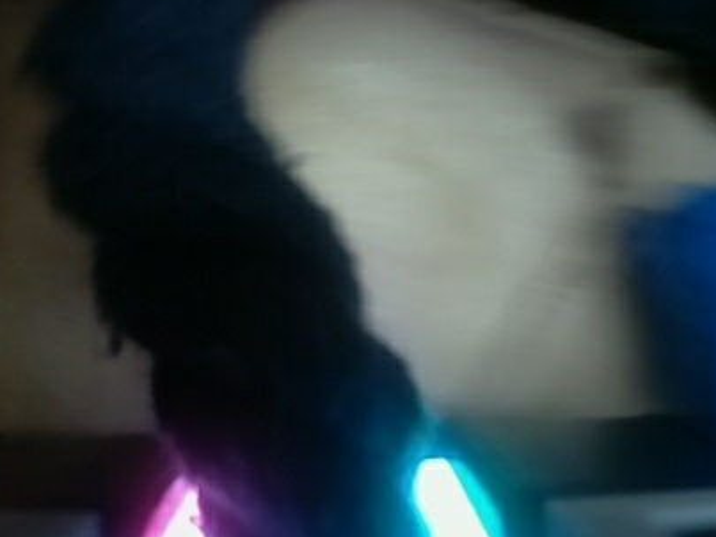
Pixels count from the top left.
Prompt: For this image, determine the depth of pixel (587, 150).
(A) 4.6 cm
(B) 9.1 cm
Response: B

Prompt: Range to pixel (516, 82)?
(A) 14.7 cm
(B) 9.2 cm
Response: B

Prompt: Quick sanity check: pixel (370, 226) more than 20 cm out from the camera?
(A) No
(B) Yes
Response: A

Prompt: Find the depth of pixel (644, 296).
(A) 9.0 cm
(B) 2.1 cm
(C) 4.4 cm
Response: A

